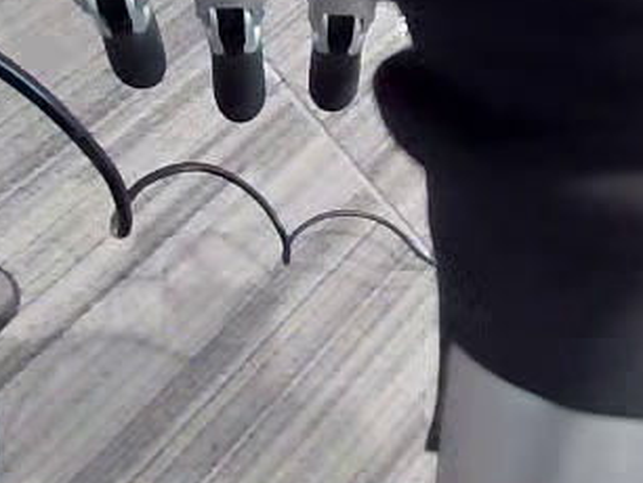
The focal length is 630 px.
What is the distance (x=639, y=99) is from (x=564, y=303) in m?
0.02

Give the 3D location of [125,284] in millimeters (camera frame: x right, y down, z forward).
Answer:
(-193, 41, 624)

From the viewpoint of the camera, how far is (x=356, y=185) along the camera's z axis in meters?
0.71

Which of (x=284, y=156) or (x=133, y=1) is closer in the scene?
(x=133, y=1)

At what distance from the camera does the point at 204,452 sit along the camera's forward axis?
2.063 feet

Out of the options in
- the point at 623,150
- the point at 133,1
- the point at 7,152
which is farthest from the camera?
the point at 7,152

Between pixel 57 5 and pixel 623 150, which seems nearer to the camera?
pixel 623 150

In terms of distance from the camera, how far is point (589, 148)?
57 millimetres

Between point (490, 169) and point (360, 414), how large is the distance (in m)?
0.65

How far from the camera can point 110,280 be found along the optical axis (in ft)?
2.03

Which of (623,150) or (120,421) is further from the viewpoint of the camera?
(120,421)

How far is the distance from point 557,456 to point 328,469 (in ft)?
2.04

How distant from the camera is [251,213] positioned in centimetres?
66.9

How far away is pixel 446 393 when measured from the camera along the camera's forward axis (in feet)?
0.29

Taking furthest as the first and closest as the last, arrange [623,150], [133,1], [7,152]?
[7,152]
[133,1]
[623,150]

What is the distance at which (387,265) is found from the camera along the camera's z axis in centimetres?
71.1

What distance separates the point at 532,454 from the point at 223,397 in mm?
590

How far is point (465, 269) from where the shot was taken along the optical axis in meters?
0.07

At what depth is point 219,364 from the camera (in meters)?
0.64

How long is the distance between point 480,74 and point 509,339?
30mm

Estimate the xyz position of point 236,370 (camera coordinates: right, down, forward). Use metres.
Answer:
(-0.086, 0.128, 0.646)

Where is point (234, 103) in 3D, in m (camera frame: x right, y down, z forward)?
(-0.027, -0.043, 0.194)
